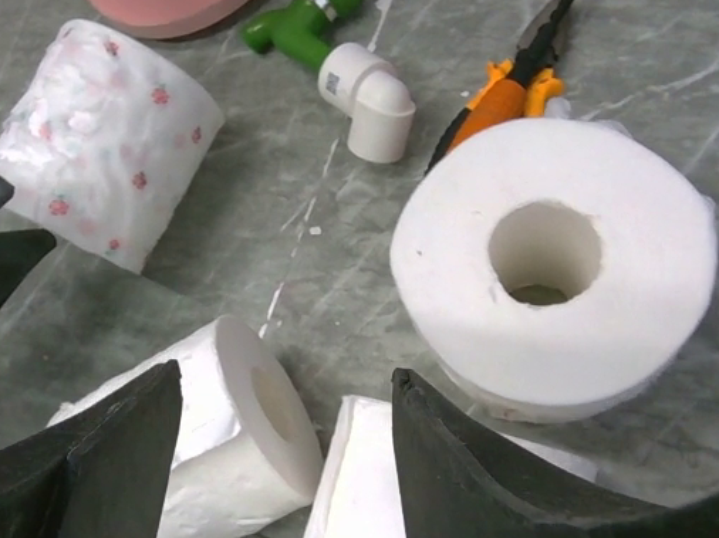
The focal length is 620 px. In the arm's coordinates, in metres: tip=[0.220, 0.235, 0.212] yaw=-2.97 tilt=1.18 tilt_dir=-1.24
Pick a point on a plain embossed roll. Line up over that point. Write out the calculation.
Plain embossed roll: pixel (556, 240)
Spot straight below the gripper: (430, 433)
Offset right in the image ≈ 0.069 m
Offset up in the image ≈ 0.065 m
Image right, in the arm's axes = (cos(yaw), sin(yaw)) = (cos(-2.97), sin(-2.97)) = (-0.985, -0.171)
Image up, in the arm's axes = (-sin(yaw), cos(yaw)) = (0.171, -0.985)
Move = offset right * image right + offset up * image up = 0.069 * (-0.985, -0.171) + 0.065 * (0.171, -0.985) = (-0.057, -0.076) m
Goal = tip + move = (0.220, 0.235) + (-0.057, -0.076) = (0.163, 0.159) m
Length of the move = sqrt((-0.057)^2 + (-0.076)^2) = 0.095 m
Lined up before the move (within 0.02 m)? 0.095 >= 0.02, so no
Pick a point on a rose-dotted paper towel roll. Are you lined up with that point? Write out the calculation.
Rose-dotted paper towel roll: pixel (115, 121)
Spot straight below the gripper: (430, 433)
Offset right in the image ≈ -0.139 m
Offset up in the image ≈ 0.159 m
Image right, in the arm's axes = (cos(yaw), sin(yaw)) = (cos(-2.97), sin(-2.97)) = (-0.985, -0.171)
Image up, in the arm's axes = (-sin(yaw), cos(yaw)) = (0.171, -0.985)
Move = offset right * image right + offset up * image up = -0.139 * (-0.985, -0.171) + 0.159 * (0.171, -0.985) = (0.164, -0.133) m
Goal = tip + move = (0.220, 0.235) + (0.164, -0.133) = (0.384, 0.102) m
Length of the move = sqrt(0.164^2 + (-0.133)^2) = 0.211 m
Lined up (within 0.02 m)? 0.211 >= 0.02, so no
